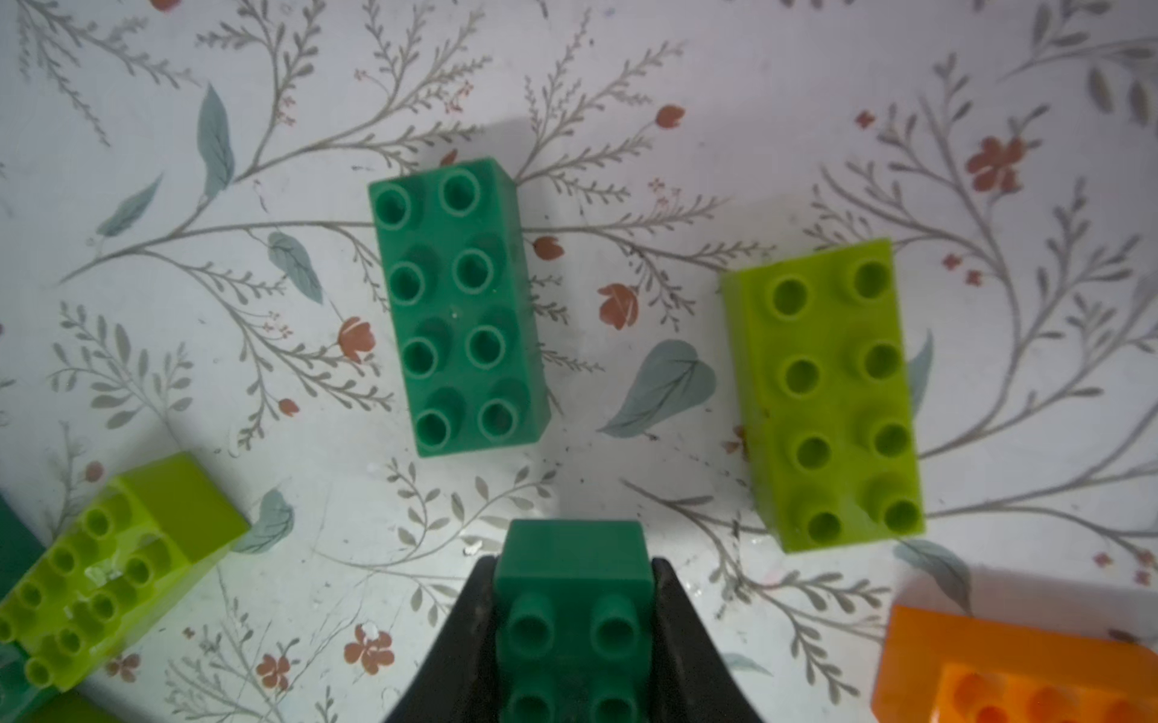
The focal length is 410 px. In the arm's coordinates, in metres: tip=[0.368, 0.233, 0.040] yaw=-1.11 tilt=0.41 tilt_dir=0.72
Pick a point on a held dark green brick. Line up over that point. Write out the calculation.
Held dark green brick: at (574, 626)
Where the gripper would land: (577, 584)
Gap right in the picture: about 0.002 m
Gap up in the picture: about 0.001 m
Picture right, in the arm's axes = (cos(yaw), sin(yaw)) = (cos(-1.11), sin(-1.11)) = (0.445, -0.896)
Picture up, in the arm's axes = (-sin(yaw), cos(yaw)) = (0.896, 0.445)
Move = gap right * picture right + gap up * picture up = 0.002 * (0.445, -0.896) + 0.001 * (0.896, 0.445) = (0.002, -0.001) m
New position = tip + move = (0.368, 0.233) + (0.002, -0.001) = (0.370, 0.232) m
Distance to move = sqrt(0.002^2 + (-0.001)^2) = 0.002 m
Already lined up (within 0.02 m)? 0.002 < 0.02, so yes
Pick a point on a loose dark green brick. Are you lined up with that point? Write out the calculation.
Loose dark green brick: at (457, 308)
Where the gripper would land: (577, 584)
Gap right in the picture: about -0.029 m
Gap up in the picture: about 0.060 m
Picture right, in the arm's axes = (cos(yaw), sin(yaw)) = (cos(-1.11), sin(-1.11)) = (0.445, -0.896)
Picture up, in the arm's axes = (-sin(yaw), cos(yaw)) = (0.896, 0.445)
Move = gap right * picture right + gap up * picture up = -0.029 * (0.445, -0.896) + 0.060 * (0.896, 0.445) = (0.041, 0.053) m
New position = tip + move = (0.368, 0.233) + (0.041, 0.053) = (0.409, 0.286) m
Distance to move = sqrt(0.041^2 + 0.053^2) = 0.067 m
Lined up (within 0.02 m)? 0.067 >= 0.02, so no
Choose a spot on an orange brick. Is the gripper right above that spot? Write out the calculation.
Orange brick: at (1015, 670)
Where the gripper would land: (577, 584)
Gap right in the picture: about 0.103 m
Gap up in the picture: about -0.019 m
Picture right, in the arm's axes = (cos(yaw), sin(yaw)) = (cos(-1.11), sin(-1.11)) = (0.445, -0.896)
Picture up, in the arm's axes = (-sin(yaw), cos(yaw)) = (0.896, 0.445)
Move = gap right * picture right + gap up * picture up = 0.103 * (0.445, -0.896) + (-0.019) * (0.896, 0.445) = (0.029, -0.101) m
New position = tip + move = (0.368, 0.233) + (0.029, -0.101) = (0.397, 0.132) m
Distance to move = sqrt(0.029^2 + (-0.101)^2) = 0.105 m
Lined up (within 0.02 m)? 0.105 >= 0.02, so no
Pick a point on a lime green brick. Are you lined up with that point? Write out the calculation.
Lime green brick: at (820, 393)
Where the gripper would land: (577, 584)
Gap right in the picture: about 0.054 m
Gap up in the picture: about 0.043 m
Picture right, in the arm's axes = (cos(yaw), sin(yaw)) = (cos(-1.11), sin(-1.11)) = (0.445, -0.896)
Picture up, in the arm's axes = (-sin(yaw), cos(yaw)) = (0.896, 0.445)
Move = gap right * picture right + gap up * picture up = 0.054 * (0.445, -0.896) + 0.043 * (0.896, 0.445) = (0.063, -0.029) m
New position = tip + move = (0.368, 0.233) + (0.063, -0.029) = (0.431, 0.204) m
Distance to move = sqrt(0.063^2 + (-0.029)^2) = 0.069 m
Lined up (within 0.02 m)? 0.069 >= 0.02, so no
